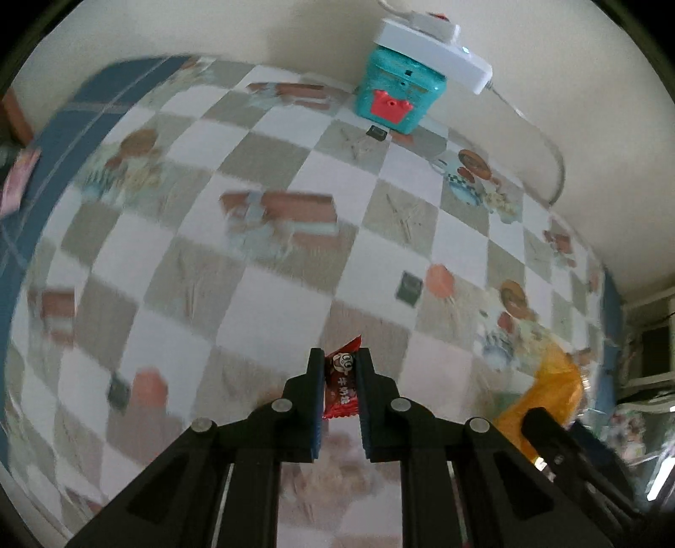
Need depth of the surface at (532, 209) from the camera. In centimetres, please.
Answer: The surface at (532, 209) sits about 27.8 cm away.
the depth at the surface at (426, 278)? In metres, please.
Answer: I'd estimate 0.207 m.
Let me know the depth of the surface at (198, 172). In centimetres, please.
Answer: It's roughly 18.5 cm from the lens.
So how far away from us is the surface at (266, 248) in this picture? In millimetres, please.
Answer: It's about 183 mm away.
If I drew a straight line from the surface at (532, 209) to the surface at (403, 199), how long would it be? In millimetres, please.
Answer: Roughly 227 mm in a straight line.
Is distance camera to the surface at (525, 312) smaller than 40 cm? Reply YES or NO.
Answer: YES.
